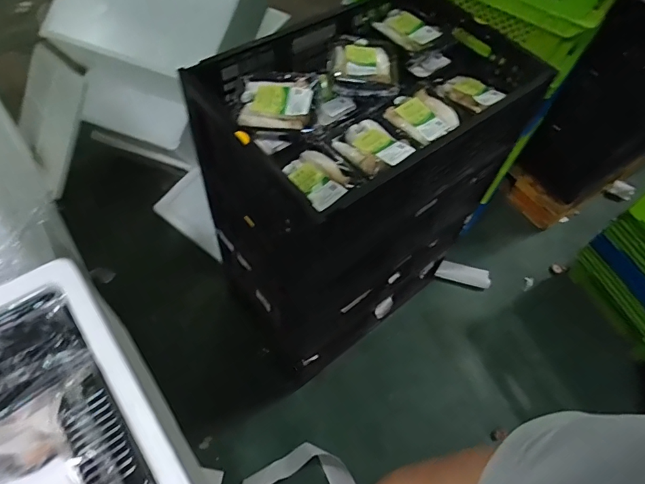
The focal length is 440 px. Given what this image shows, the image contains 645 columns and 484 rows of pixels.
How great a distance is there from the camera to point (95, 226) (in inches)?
53.92

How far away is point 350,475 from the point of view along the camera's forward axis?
118.2 centimetres

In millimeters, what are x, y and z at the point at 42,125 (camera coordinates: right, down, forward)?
(-953, -397, 1484)

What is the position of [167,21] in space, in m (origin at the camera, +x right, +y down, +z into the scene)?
(-0.451, -0.644, 1.274)

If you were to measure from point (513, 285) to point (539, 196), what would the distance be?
32.8 cm

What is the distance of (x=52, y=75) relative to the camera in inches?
56.78

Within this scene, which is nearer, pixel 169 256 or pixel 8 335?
pixel 8 335

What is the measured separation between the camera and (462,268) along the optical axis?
148.8cm

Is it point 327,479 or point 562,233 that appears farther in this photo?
point 562,233

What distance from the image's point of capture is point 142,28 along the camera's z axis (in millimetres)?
1288

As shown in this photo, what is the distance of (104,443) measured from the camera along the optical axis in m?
0.352

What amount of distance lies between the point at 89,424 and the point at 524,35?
105.9cm

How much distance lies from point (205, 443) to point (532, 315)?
3.447ft

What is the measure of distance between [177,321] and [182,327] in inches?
1.11

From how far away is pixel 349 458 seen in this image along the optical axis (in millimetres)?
1198

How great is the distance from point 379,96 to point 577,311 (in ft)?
3.396

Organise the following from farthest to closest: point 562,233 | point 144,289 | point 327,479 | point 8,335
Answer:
1. point 562,233
2. point 144,289
3. point 327,479
4. point 8,335

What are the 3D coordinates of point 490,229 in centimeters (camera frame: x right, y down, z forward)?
(62.2, -4.7, 161.4)

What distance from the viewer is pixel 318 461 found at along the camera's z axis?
1188 mm

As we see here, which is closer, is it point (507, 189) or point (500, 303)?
point (500, 303)

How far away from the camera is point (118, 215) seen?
55.24 inches

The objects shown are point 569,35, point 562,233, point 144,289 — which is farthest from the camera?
point 562,233

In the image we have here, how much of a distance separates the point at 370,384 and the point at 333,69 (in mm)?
855
